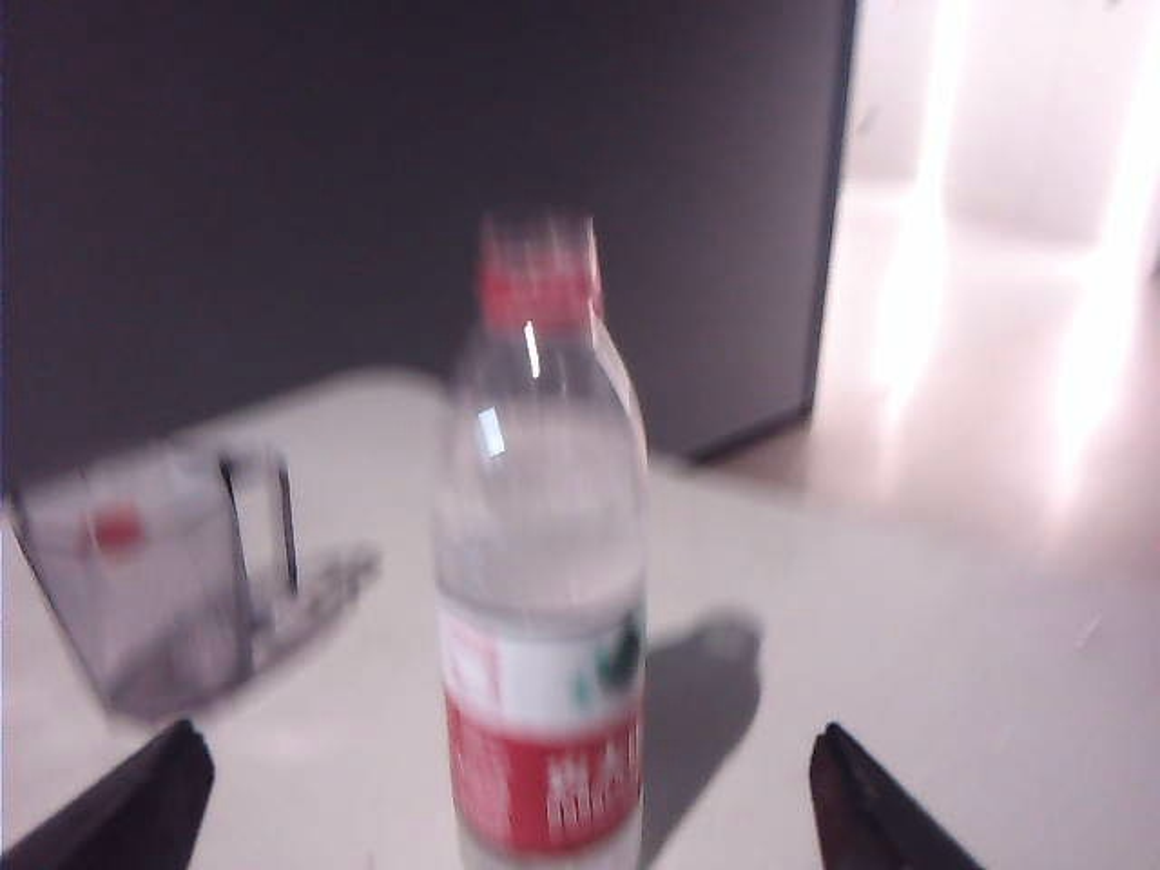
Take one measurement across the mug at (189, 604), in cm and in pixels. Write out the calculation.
True size: about 11.4 cm
Edges: (134, 454), (222, 692)
Apparent size = sqrt((222 - 134)^2 + (692 - 454)^2) = 254 px
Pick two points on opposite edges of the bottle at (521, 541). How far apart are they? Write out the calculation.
True size: about 6.0 cm
Edges: (434, 541), (644, 541)
Apparent size = 644 - 434 = 210 px
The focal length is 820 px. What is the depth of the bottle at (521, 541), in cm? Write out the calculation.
Depth = focal length * true size / apparent size = 820 * 6.0 / 210 = 23.4 cm
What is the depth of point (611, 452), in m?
0.219
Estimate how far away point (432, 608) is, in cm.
44.1
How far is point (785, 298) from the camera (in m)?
2.280
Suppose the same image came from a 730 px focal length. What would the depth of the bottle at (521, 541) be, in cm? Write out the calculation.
Depth = focal length * true size / apparent size = 730 * 6.0 / 210 = 20.9 cm
